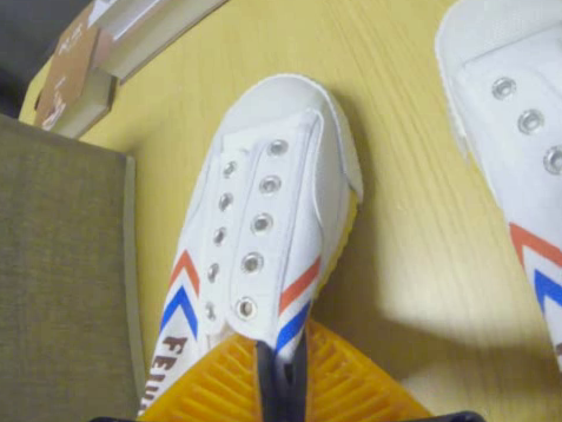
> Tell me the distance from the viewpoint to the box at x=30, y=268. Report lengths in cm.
21.4 cm
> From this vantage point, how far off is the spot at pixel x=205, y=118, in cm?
28.7 cm
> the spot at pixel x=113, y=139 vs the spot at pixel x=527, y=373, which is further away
the spot at pixel x=113, y=139
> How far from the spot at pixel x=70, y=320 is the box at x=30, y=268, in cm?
4.8 cm
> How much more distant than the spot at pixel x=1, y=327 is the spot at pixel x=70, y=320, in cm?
4.6 cm
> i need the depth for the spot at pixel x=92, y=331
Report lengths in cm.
23.8 cm
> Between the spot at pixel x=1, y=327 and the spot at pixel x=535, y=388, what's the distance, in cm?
28.6 cm
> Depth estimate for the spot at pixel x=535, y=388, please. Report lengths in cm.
12.6 cm
